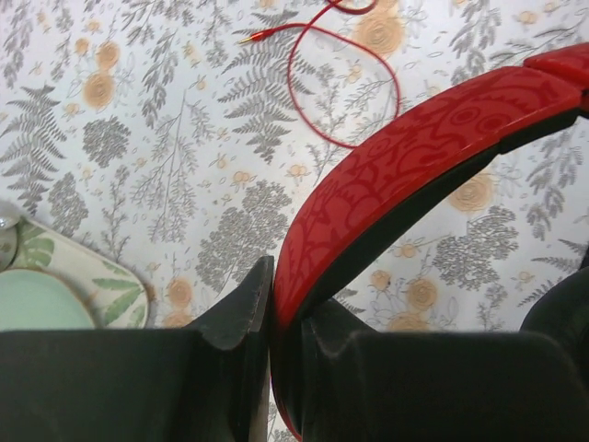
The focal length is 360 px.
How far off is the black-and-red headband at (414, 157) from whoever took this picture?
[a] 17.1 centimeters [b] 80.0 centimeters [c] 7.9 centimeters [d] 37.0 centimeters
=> c
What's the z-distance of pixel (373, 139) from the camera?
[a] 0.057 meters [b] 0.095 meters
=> b
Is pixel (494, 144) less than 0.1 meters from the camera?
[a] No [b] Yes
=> b
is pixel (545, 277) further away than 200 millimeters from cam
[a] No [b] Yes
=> b
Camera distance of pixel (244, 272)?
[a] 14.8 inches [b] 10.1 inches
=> a
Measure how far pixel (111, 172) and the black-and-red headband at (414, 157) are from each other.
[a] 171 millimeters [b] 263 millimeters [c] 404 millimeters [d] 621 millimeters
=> c
